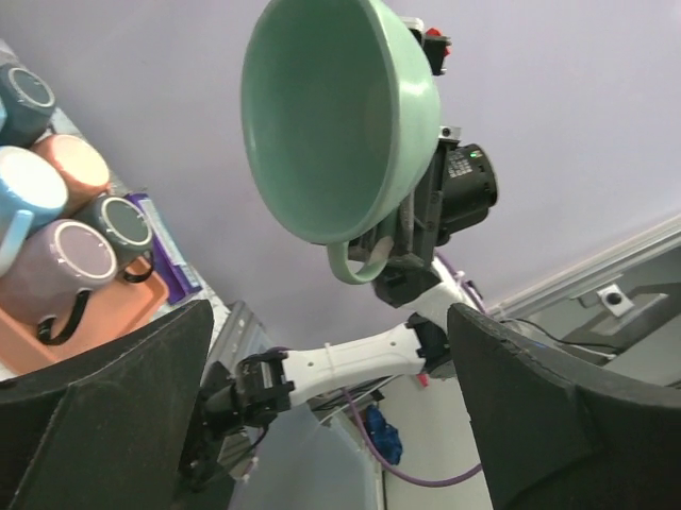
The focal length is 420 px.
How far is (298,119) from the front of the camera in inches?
7.40

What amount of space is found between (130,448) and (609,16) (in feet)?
2.71

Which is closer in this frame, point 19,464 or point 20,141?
point 19,464

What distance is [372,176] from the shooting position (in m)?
0.18

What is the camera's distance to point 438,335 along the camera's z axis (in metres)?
0.57

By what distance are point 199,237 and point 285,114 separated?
66.0 cm

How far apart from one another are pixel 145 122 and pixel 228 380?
46.6 cm

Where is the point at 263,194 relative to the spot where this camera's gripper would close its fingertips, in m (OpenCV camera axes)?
(-0.028, -0.045, 0.028)

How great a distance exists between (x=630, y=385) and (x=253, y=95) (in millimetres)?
165

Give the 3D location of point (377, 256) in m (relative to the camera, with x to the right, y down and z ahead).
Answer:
(0.020, -0.001, 0.189)

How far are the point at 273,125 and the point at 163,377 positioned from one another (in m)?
0.12

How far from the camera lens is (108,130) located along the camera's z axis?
2.385ft

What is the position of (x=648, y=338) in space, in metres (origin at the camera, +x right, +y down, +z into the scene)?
(0.476, 0.120, 0.620)

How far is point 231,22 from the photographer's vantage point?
0.66 meters

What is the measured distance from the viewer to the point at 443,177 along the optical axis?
0.872 feet

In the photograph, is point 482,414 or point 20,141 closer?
point 482,414

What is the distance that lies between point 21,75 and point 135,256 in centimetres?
22.8

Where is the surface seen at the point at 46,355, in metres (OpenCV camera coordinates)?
(-0.284, 0.096, 0.410)

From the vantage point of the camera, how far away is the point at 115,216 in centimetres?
50.3

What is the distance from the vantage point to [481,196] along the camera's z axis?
33.4 cm

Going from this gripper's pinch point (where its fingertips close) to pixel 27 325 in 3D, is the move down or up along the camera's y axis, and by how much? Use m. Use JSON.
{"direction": "down", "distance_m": 0.051}

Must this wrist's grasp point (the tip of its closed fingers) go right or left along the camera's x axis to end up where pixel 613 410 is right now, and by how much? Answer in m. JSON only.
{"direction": "right", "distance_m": 0.042}

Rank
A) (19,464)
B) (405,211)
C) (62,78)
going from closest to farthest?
(19,464), (405,211), (62,78)

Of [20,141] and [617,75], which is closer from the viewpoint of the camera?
[20,141]

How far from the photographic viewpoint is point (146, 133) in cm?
72.9

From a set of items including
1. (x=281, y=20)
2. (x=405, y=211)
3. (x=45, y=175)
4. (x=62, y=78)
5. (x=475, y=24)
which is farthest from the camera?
(x=62, y=78)

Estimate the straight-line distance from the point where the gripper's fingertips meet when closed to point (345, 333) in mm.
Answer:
752
